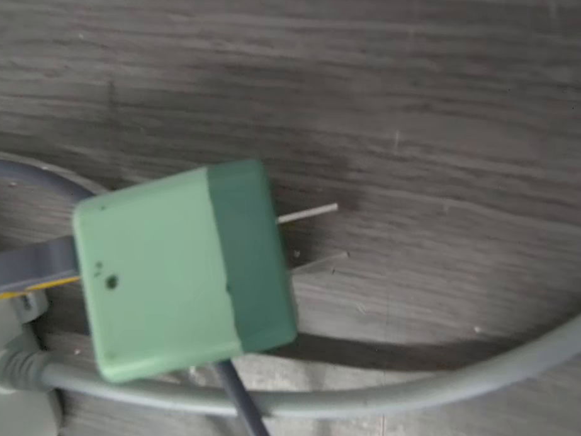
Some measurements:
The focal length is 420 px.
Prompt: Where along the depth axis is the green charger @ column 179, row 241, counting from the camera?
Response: That's 98 mm.

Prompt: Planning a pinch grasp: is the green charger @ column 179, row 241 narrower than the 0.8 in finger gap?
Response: no

